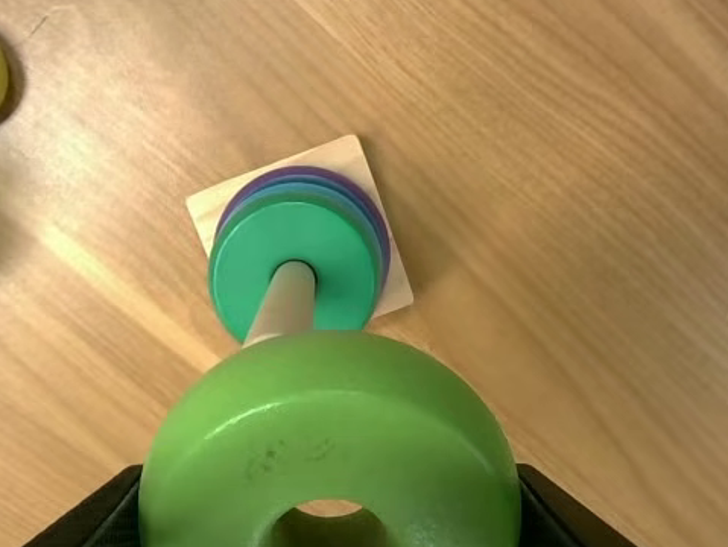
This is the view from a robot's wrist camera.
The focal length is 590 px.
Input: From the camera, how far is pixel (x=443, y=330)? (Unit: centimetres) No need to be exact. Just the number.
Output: 31
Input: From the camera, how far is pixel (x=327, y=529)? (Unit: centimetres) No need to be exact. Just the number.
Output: 10
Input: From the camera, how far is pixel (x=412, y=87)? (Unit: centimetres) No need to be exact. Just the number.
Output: 28
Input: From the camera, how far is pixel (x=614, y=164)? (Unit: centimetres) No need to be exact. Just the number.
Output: 30
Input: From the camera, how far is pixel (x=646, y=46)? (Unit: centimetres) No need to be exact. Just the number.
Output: 29
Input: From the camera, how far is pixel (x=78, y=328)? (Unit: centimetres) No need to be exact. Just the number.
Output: 29
